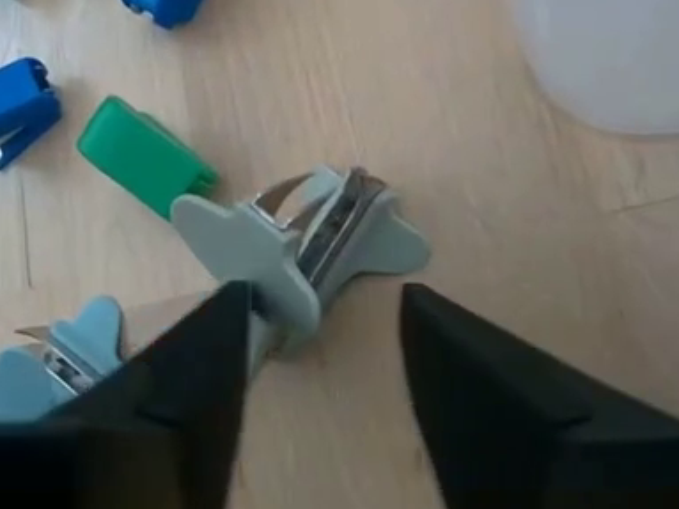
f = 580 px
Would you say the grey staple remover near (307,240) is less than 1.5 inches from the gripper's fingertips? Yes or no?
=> yes
